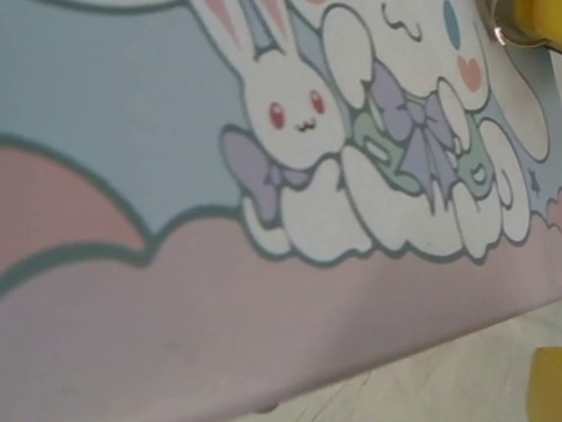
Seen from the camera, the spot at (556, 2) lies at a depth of 3.5 in.
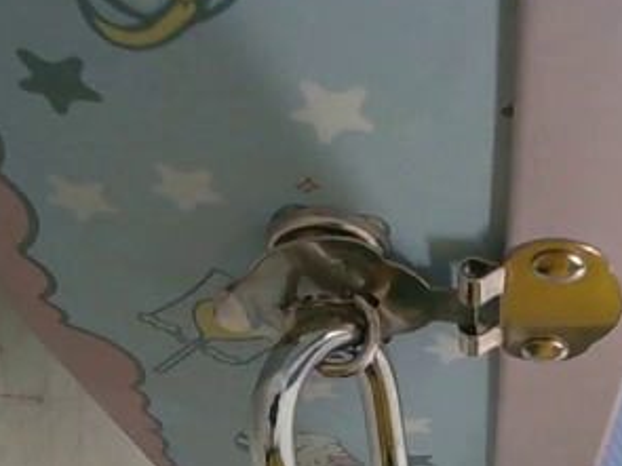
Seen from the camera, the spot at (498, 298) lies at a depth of 3.2 in.
